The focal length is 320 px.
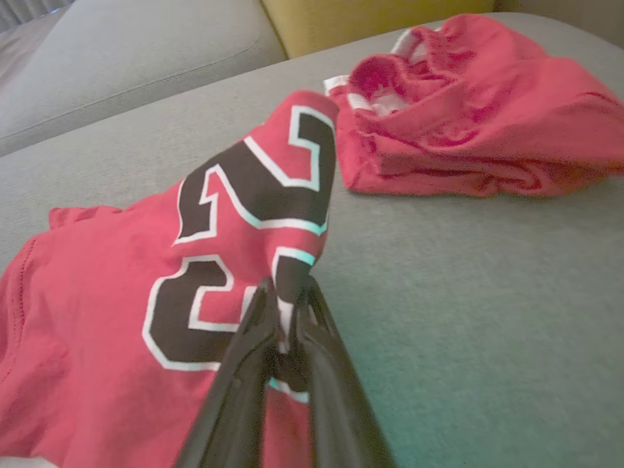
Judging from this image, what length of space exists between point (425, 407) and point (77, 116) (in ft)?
2.05

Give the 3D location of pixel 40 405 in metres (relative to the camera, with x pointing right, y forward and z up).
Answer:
(-0.131, 0.135, -0.083)

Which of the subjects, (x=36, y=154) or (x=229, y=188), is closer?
(x=229, y=188)

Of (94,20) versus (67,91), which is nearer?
(67,91)

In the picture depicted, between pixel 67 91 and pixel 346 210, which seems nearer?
pixel 346 210

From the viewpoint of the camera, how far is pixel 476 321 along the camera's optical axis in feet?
0.53

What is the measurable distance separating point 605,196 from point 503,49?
0.12m

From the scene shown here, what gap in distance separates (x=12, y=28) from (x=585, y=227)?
426.4cm

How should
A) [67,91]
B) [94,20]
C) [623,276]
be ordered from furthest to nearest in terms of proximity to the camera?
1. [94,20]
2. [67,91]
3. [623,276]

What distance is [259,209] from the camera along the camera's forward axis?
10.1 cm

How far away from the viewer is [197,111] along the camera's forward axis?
12.75 inches

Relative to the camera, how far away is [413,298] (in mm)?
172

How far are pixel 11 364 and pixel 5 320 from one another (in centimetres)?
3.3

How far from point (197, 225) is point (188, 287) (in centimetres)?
2.3

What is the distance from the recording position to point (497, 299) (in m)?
0.17

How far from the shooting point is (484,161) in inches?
7.35

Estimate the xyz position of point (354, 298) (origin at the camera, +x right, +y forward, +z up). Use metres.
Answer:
(0.023, 0.175, -0.035)

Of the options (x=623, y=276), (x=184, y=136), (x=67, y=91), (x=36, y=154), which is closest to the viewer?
(x=623, y=276)

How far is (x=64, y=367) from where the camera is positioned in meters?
0.14

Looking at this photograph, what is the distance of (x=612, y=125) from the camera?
0.560ft

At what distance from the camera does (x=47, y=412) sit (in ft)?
0.44

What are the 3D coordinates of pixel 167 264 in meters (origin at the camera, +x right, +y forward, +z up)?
(-0.056, 0.119, -0.012)

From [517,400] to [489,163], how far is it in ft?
0.40
